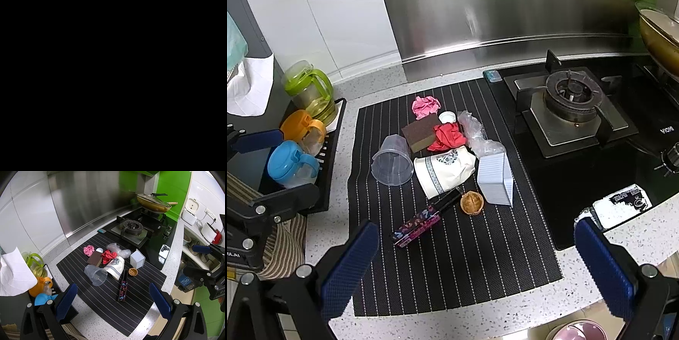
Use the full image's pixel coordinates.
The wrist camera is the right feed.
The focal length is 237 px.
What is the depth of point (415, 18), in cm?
42.5
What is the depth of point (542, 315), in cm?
24.9
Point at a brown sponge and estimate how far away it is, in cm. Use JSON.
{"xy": [419, 134], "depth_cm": 40.8}
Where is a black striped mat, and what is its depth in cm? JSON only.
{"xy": [467, 264], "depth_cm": 29.9}
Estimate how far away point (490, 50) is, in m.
0.522
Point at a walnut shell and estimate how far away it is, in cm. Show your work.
Location: (472, 203)
Endpoints: (467, 215), (476, 192)
Apparent span = sqrt((476 - 467)^2 + (215 - 192)^2) = 25 px
Actual span ≈ 3.7 cm
Depth = focal length * actual span / apparent span = 237 * 3.7 / 25 = 35.1 cm
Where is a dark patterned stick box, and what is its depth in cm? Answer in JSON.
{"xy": [419, 223], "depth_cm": 31.4}
